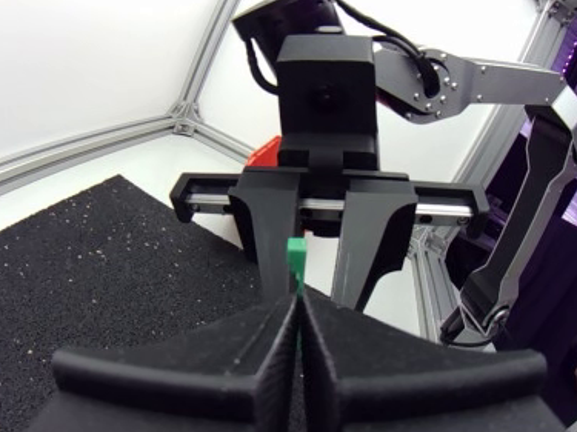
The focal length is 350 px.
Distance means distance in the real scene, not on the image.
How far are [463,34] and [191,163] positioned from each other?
0.70m

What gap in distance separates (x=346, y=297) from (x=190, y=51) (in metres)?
0.83

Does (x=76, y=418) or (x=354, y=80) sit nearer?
(x=76, y=418)

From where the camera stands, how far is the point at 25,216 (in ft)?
1.25

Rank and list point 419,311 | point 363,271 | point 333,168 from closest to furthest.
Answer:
point 363,271 → point 333,168 → point 419,311

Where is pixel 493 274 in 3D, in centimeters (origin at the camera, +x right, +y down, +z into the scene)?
(29.8, 8.7, 44.3)

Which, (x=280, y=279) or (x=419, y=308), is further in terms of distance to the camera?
(x=419, y=308)

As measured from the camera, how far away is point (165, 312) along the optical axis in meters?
0.36

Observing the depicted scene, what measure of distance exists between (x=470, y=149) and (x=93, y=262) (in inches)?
31.80

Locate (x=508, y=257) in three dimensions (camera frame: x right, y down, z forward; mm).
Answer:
(310, 61, 421)

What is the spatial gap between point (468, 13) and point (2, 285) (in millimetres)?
978

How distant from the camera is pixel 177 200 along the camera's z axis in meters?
0.18

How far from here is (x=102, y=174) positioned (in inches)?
21.78

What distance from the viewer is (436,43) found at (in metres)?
0.69

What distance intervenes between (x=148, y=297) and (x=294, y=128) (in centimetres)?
29.6

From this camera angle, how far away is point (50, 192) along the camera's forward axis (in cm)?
44.3

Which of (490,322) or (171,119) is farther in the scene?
(171,119)

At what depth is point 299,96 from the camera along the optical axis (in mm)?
150

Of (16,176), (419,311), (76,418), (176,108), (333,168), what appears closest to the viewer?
(76,418)

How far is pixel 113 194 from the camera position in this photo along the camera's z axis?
0.50 m

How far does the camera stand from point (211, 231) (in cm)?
55.6

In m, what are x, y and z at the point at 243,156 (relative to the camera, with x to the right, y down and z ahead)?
(-0.113, -0.150, 0.864)

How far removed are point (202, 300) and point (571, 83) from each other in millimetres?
2813
